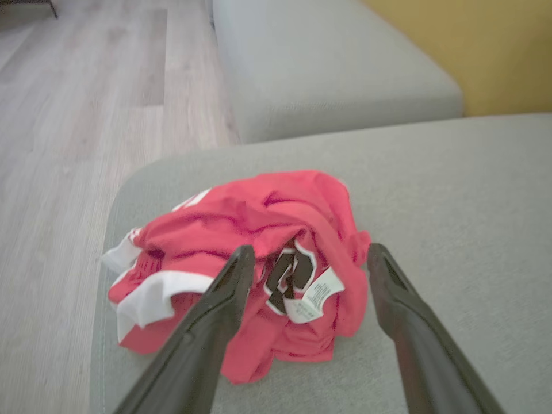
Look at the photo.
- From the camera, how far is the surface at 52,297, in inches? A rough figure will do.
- Approximately 28 in.
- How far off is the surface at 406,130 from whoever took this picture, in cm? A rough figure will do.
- Roughly 56 cm.
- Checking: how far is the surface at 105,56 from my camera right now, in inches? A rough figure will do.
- 58 in, roughly.
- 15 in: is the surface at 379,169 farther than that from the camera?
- yes
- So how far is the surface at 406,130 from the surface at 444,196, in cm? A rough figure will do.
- roughly 18 cm
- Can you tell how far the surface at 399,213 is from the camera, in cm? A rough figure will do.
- Maybe 42 cm.
